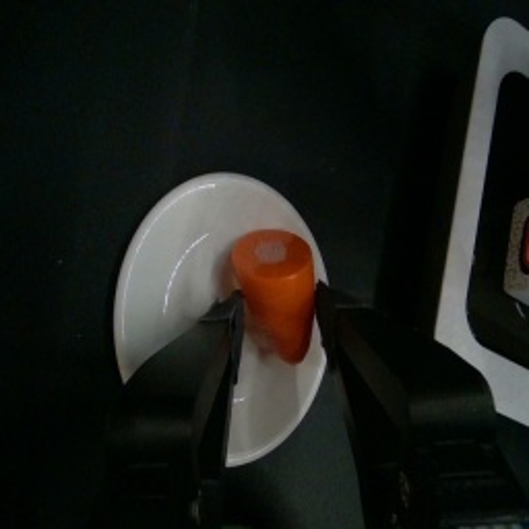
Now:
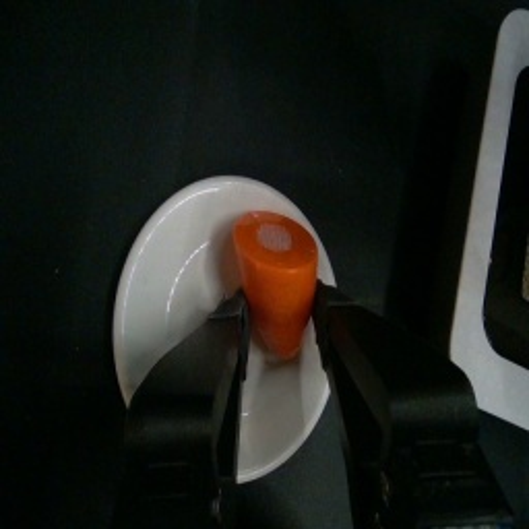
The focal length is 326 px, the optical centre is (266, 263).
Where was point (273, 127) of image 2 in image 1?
[268, 126]
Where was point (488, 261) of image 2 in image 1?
[472, 256]
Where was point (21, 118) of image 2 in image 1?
[25, 115]
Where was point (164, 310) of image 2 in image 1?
[162, 303]
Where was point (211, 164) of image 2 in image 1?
[208, 161]
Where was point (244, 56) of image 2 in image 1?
[240, 57]
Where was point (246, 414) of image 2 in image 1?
[242, 399]
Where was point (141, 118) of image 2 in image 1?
[140, 116]
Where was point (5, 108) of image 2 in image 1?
[9, 105]
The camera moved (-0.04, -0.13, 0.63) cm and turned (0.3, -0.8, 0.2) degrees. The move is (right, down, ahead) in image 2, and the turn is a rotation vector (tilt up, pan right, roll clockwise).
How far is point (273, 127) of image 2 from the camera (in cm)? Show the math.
Match in image 1: (268, 126)
Lens distortion: small, but non-square pixels can throw off triangulation
Depth: about 15.6 cm
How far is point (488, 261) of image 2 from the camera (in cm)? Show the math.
Match in image 1: (472, 256)
Lens distortion: small
With the camera's turn undone = (472, 256) rotated by (-0.3, 0.8, -0.2) degrees = (478, 257)
Shift in x = 478 - 488 = -10 px
Pixels from centre = 478 - 266 = 212 px
Depth = (focal length * move right - pixels from centre * move ahead) / shift = (326 * (-0.04) - 212 * 0.63) / (-10) = (-13.04 - 133.56) / (-10) = -146.6 / (-10) = 14.7 cm
